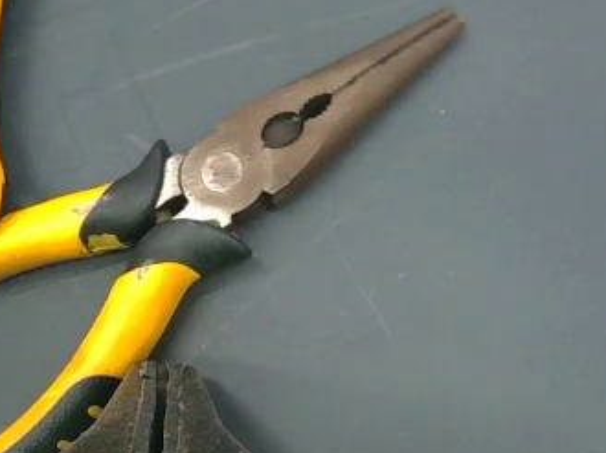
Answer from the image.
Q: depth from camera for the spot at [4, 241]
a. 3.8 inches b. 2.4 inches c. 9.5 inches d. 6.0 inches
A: d
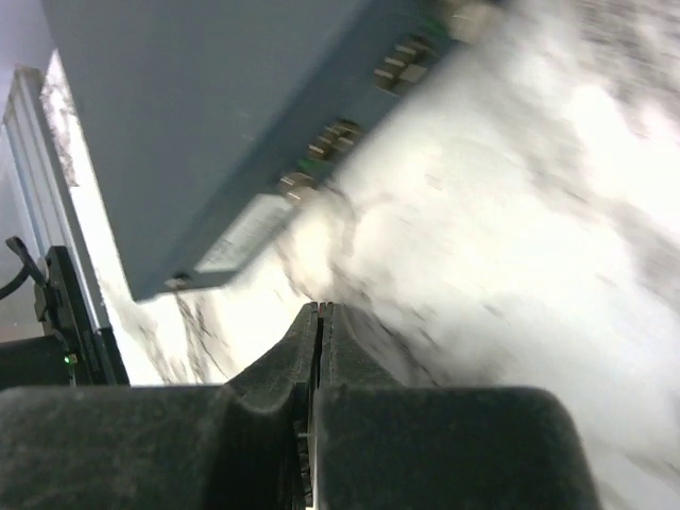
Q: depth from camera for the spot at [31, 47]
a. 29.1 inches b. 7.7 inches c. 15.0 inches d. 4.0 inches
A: c
